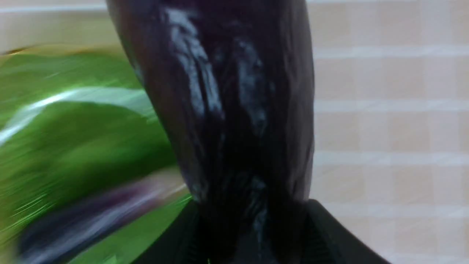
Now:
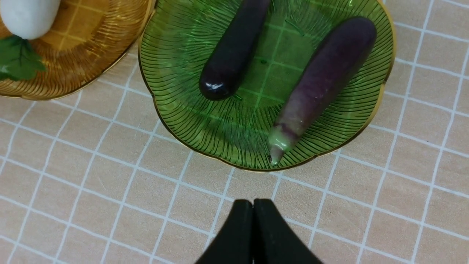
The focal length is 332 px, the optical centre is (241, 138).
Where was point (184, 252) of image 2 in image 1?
out of view
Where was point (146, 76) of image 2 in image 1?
out of view
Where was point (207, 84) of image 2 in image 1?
out of view
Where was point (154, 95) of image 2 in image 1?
out of view
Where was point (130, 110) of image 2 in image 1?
out of view
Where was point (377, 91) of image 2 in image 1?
out of view
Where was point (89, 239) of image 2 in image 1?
out of view
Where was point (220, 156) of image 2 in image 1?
out of view
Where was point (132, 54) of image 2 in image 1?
out of view
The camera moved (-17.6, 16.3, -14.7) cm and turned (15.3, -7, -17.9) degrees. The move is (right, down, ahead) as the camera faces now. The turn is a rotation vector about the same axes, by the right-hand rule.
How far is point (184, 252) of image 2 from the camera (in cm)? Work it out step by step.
In image 1: out of view, so can't triangulate
Estimated depth ≈ 34.2 cm
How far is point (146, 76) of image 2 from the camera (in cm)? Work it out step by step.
In image 1: out of view, so can't triangulate
Estimated depth ≈ 34.2 cm
